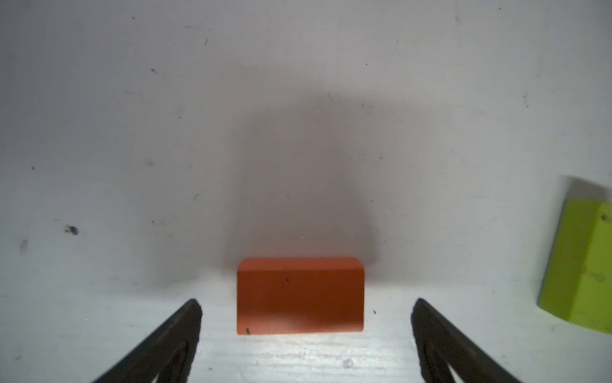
Where is the orange block at <300, 295> left-right relative to the gripper fingers, and how far? (Unit: meters)
Answer:
My estimate is 0.002 m to the left.
How far must I push the gripper forward so the fingertips line up with the orange block at <300, 295>? (Unit: meters)
Answer:
Something like 0.006 m.
